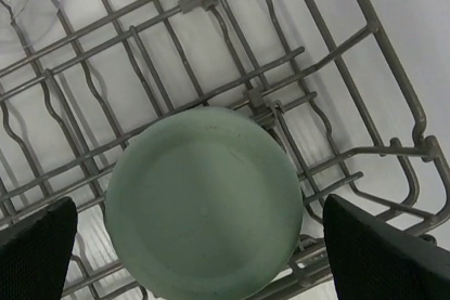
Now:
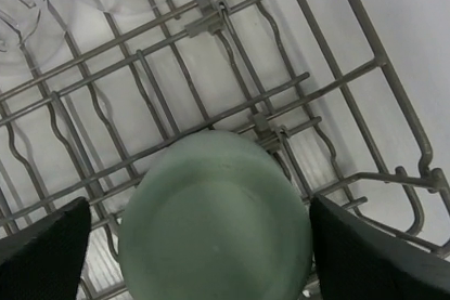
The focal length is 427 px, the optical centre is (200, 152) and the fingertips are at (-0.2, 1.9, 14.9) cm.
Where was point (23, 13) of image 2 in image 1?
out of view
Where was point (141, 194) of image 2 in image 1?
[127, 158]
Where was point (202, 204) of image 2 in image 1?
[189, 166]
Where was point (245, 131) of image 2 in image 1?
[240, 107]
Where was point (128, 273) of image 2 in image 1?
[116, 236]
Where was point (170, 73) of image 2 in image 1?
[164, 49]
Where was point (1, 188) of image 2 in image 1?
out of view
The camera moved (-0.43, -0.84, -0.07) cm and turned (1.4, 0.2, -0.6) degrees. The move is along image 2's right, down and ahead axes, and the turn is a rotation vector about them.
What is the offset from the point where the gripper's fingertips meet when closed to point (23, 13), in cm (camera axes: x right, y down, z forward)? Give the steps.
Match in image 1: out of view, so can't triangulate
Estimated depth ≈ 21.7 cm
Right of the camera = (x - centre x) * depth / focal length = (23 - 200) * 21.7 / 427 = -9.0 cm
Down from the camera = (y - centre y) * depth / focal length = (13 - 152) * 21.7 / 427 = -7.1 cm
Offset = (right, down, depth) - fingertips = (-9.0, -7.1, 21.7) - (-0.2, 1.9, 14.9) = (-8.8, -9.0, 6.8) cm
Is that point where the fingertips would close? no
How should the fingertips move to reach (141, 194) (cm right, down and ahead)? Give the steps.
Match in image 1: (127, 158)
Lens distortion: small
Corrected for the turn = (127, 158) rotated by (-1.4, -0.2, 0.6) degrees = (125, 168)
Disparity in y = 168 - 194 = -26 px
Pixels from centre = 168 - 152 = 16 px
Depth = (focal length * move down - pixels from centre * move ahead) / disparity = (427 * (-0.84) - 16 * (-0.07)) / (-26) = (-358.68 - (-1.12)) / (-26) = -357.56 / (-26) = 13.8 cm
Right of the camera = (x - centre x) * depth / focal length = (141 - 200) * 13.8 / 427 = -1.9 cm
Down from the camera = (y - centre y) * depth / focal length = (194 - 152) * 13.8 / 427 = 1.4 cm
Offset = (right, down, depth) - fingertips = (-1.9, 1.4, 13.8) - (-0.2, 1.9, 14.9) = (-1.7, -0.5, -1.1) cm
Is that point where the fingertips would close? maybe
